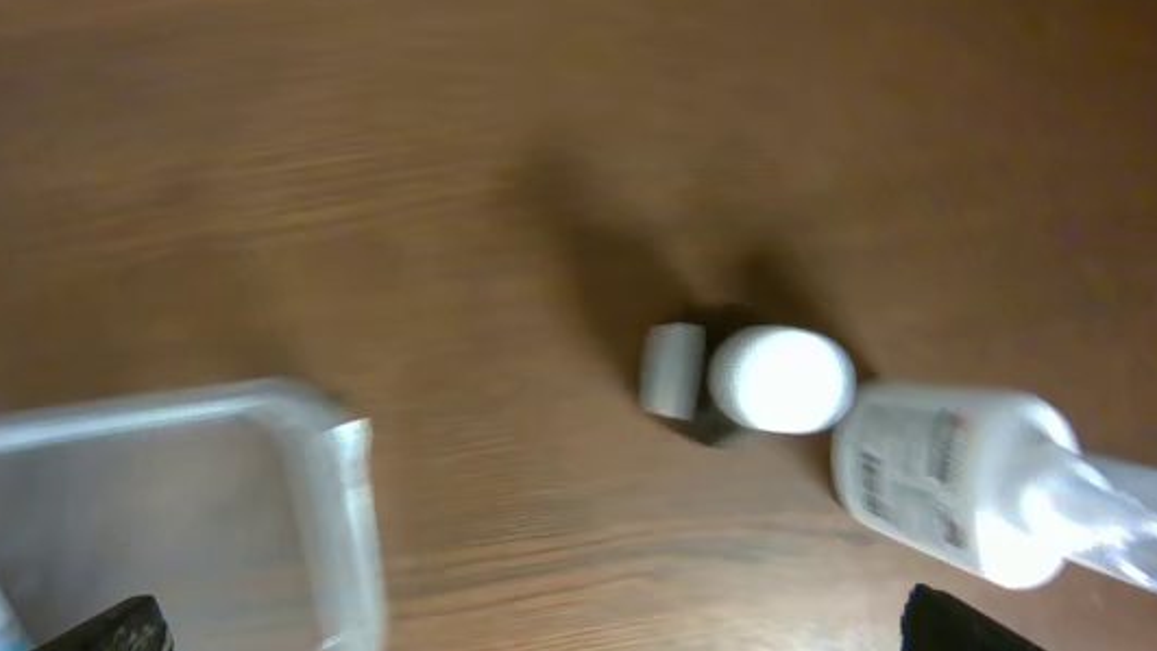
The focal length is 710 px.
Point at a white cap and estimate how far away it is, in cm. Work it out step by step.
Location: (783, 369)
Edge pixels: (776, 432), (787, 328)
Span in the image = √((787 − 776)² + (432 − 328)²) = 105 px
Physical span ≈ 3.1 cm
Distance = focal length × physical span / span in the image = 710 × 3.1 / 105 = 21.0 cm
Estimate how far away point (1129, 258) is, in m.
0.318
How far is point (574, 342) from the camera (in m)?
0.307
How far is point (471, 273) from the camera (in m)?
0.305
